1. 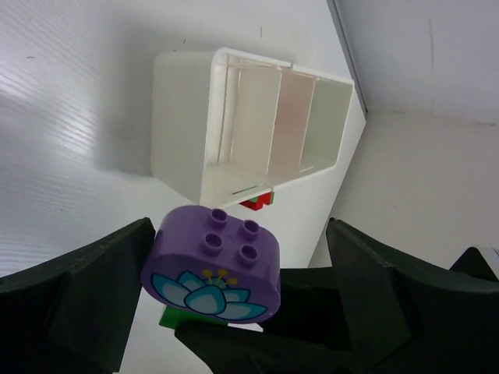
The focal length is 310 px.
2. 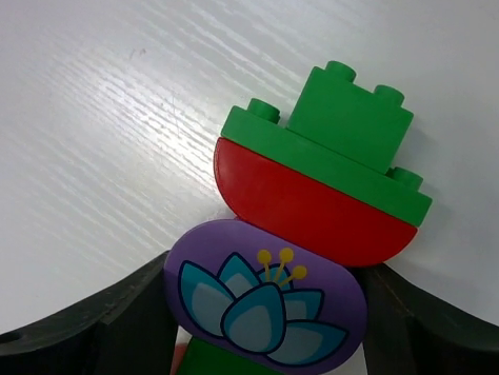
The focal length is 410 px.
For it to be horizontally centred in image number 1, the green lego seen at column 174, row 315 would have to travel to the right.
